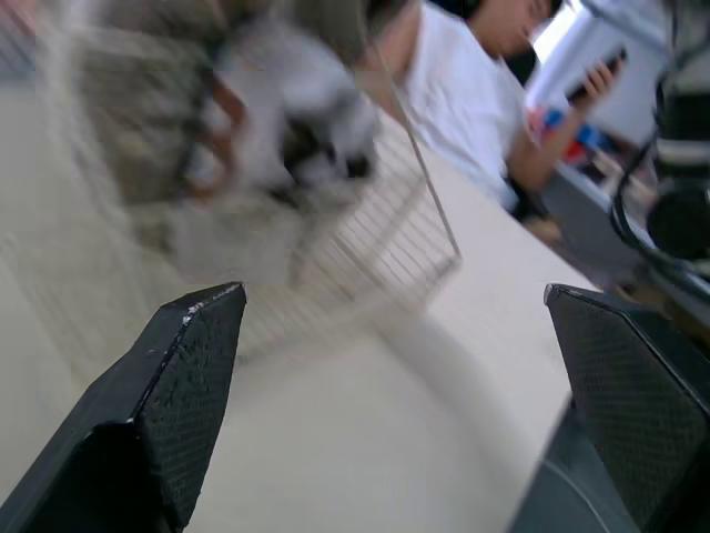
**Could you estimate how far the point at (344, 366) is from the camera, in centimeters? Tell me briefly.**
About 35.8 cm.

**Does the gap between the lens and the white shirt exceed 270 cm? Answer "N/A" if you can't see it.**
no

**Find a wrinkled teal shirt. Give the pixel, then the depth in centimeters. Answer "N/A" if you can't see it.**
N/A

